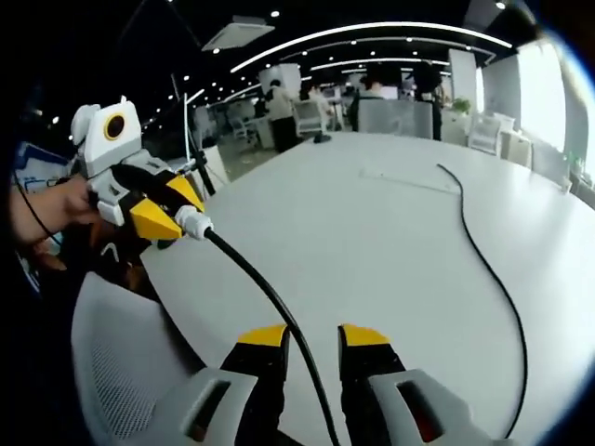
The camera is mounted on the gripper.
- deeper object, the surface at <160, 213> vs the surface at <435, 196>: The surface at <435, 196>
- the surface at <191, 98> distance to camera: 372 centimetres
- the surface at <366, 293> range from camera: 26 centimetres
